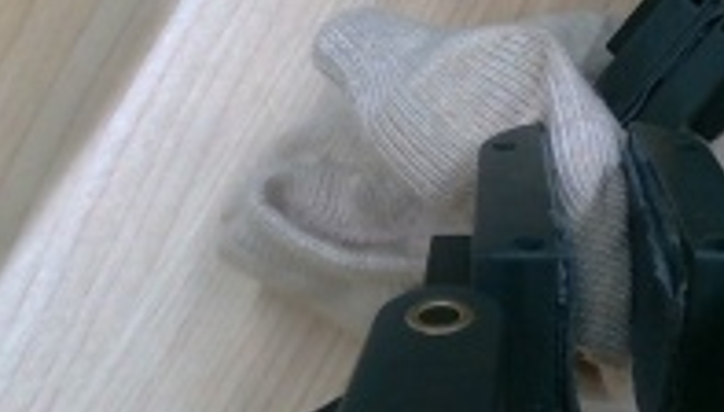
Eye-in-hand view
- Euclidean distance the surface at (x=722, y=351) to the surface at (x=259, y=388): 100 millimetres
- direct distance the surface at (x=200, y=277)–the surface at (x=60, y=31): 61 millimetres
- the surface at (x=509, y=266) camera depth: 81 millimetres
